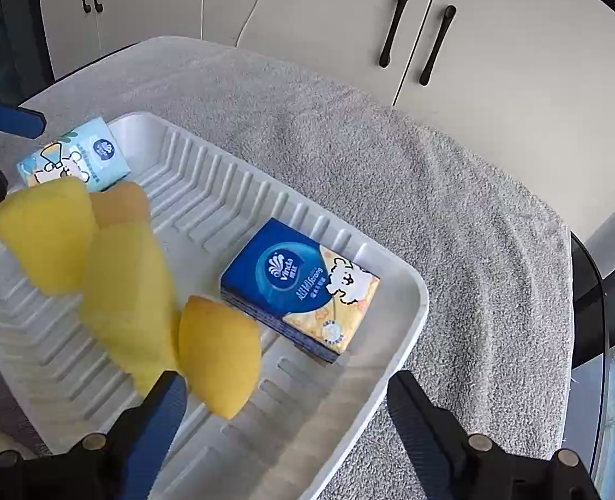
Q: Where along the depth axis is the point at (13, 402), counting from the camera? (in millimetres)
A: Approximately 121 millimetres
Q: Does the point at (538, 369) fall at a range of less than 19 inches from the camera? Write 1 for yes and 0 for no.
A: 1
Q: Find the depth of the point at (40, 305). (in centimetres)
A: Approximately 15.9 centimetres
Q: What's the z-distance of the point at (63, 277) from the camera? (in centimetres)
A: Approximately 15.2 centimetres
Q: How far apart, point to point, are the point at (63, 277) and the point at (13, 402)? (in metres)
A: Approximately 0.083 metres
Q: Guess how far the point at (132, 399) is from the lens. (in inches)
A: Approximately 5.6 inches
